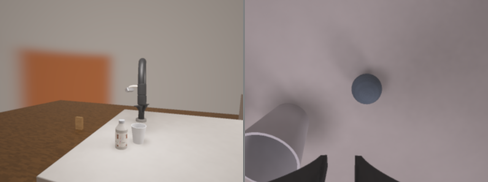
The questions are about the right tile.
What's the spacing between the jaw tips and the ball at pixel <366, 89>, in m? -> I'd put it at 0.105 metres.
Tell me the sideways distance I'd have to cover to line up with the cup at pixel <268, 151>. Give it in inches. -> Probably 4.4 inches left.
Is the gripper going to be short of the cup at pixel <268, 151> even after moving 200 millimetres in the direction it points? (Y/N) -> N
